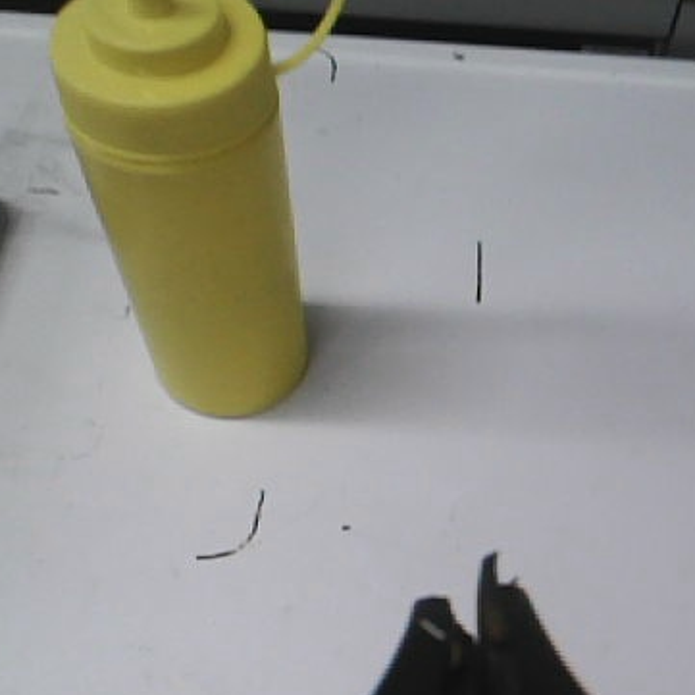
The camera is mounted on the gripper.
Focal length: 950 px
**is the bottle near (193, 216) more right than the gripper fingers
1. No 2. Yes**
1

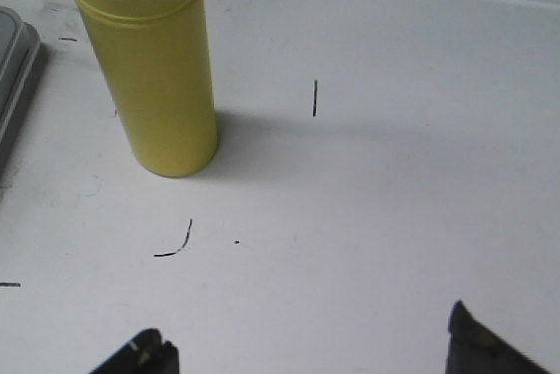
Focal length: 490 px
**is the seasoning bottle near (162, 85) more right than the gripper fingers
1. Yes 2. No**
2

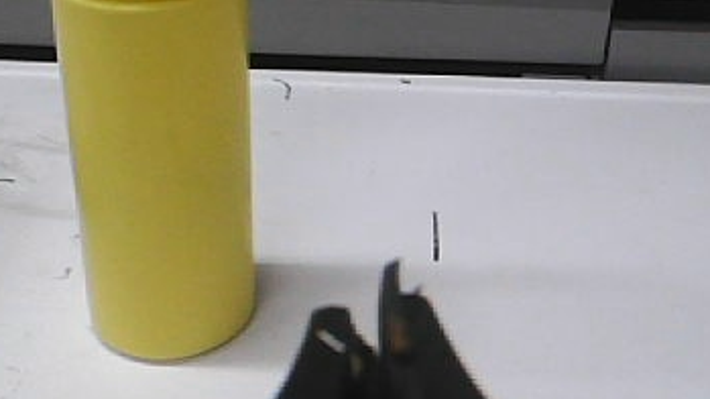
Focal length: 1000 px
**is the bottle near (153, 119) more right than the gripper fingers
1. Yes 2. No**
2

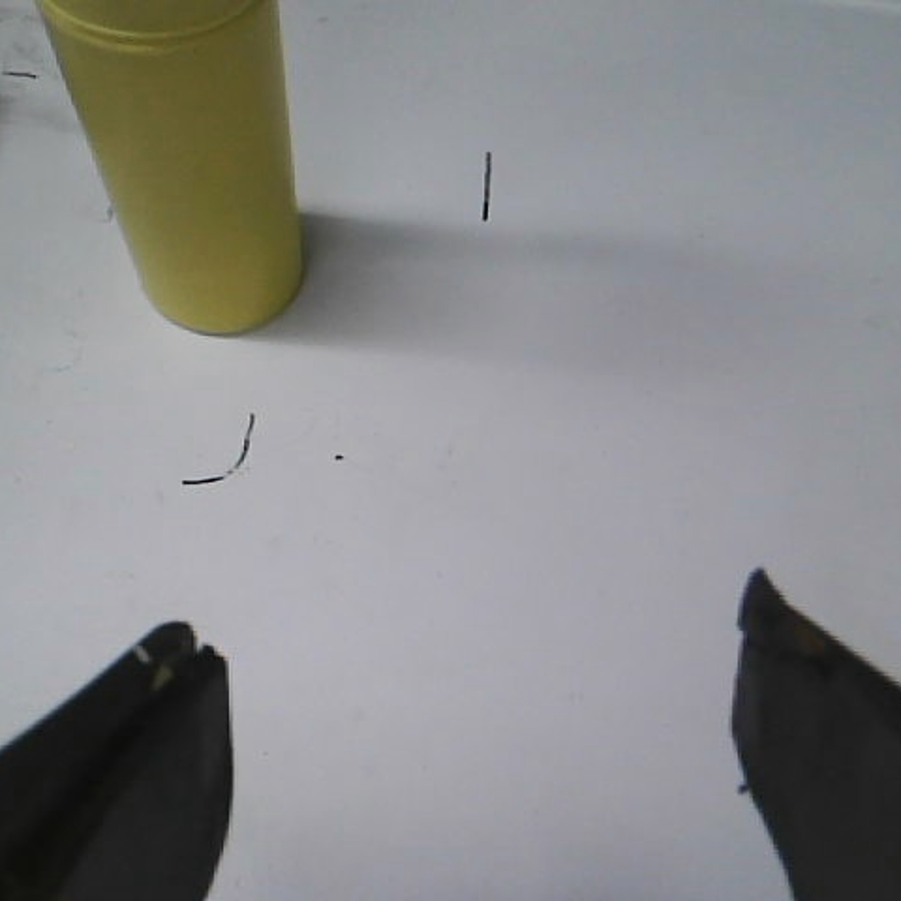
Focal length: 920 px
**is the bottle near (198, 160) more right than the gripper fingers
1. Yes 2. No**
2

